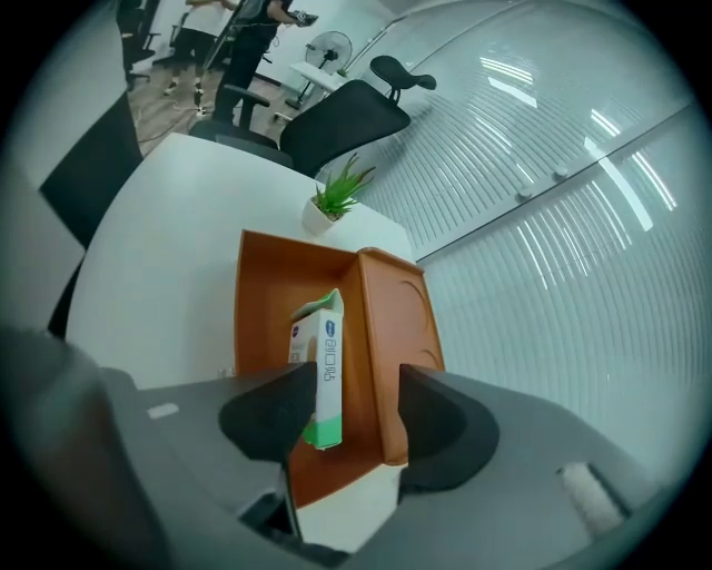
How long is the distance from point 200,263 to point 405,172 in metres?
0.683

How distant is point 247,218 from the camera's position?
9.33 inches

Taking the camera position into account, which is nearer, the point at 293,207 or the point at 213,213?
the point at 213,213

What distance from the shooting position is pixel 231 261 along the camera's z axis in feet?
0.666

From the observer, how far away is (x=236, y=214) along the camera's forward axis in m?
0.227

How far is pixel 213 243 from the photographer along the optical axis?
19.2 centimetres

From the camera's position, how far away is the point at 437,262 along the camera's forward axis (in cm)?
44.3

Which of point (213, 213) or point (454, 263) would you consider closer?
point (213, 213)

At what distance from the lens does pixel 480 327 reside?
1.072 feet

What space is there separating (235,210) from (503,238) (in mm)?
535

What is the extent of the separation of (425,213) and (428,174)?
0.482 feet

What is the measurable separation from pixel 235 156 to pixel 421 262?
1.774 feet

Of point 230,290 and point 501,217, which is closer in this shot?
point 230,290

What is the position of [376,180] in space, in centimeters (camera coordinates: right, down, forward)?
(8.9, -46.6, 70.2)

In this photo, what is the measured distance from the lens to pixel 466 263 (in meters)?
0.375

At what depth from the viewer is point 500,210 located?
0.306 m

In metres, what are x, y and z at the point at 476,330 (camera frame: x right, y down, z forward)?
(0.275, 0.110, 0.332)

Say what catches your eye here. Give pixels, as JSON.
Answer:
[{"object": "open box", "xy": [274, 295]}, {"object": "small green plant", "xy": [337, 196]}]
